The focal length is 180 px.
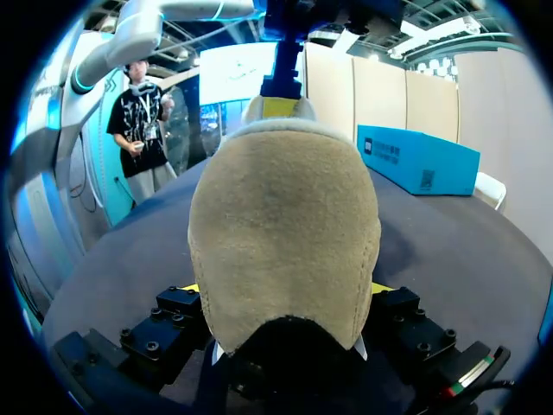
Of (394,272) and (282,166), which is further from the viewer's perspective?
(394,272)

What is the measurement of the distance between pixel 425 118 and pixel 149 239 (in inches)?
114.33

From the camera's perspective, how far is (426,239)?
0.197 meters

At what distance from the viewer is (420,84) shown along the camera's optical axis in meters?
1.530

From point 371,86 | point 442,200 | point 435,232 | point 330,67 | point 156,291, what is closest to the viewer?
point 156,291

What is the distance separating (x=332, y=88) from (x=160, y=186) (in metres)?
1.956

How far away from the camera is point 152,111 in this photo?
2.769ft

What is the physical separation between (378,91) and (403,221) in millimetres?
2379

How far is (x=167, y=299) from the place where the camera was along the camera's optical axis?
62 millimetres

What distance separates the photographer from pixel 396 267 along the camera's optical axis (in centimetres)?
16.2

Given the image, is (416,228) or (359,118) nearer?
(416,228)

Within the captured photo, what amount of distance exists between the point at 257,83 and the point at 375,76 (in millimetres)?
1510

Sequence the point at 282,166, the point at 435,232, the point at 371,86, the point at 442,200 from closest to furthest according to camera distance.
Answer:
1. the point at 282,166
2. the point at 435,232
3. the point at 442,200
4. the point at 371,86

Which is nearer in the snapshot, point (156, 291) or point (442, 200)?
point (156, 291)

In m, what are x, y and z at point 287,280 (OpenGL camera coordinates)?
(0.000, -0.021, -0.054)

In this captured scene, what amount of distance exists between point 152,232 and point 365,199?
302 millimetres

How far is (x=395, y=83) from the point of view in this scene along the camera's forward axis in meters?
1.672

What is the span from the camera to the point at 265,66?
4.362ft

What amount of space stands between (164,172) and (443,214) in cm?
151.7

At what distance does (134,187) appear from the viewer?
0.910 meters

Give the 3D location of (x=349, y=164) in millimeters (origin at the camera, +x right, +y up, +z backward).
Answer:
(21, 16, -58)

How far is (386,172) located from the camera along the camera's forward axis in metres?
0.438

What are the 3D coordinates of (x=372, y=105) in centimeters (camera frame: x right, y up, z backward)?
(106.2, 134.8, -183.6)
